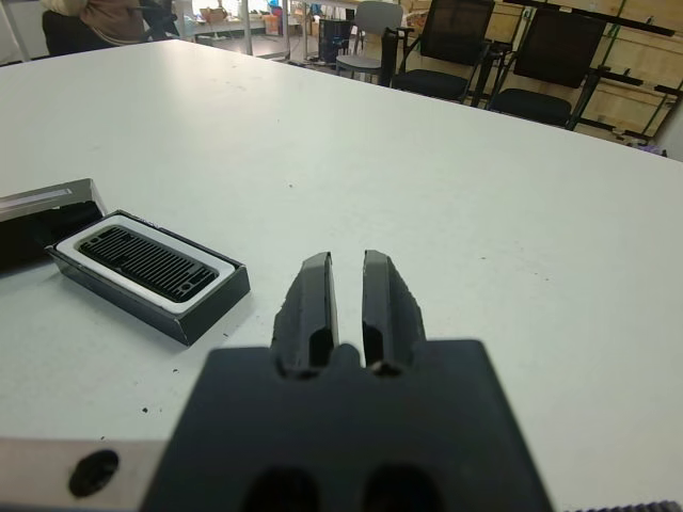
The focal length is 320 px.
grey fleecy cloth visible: No
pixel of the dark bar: [149, 260]
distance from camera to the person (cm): 170.7
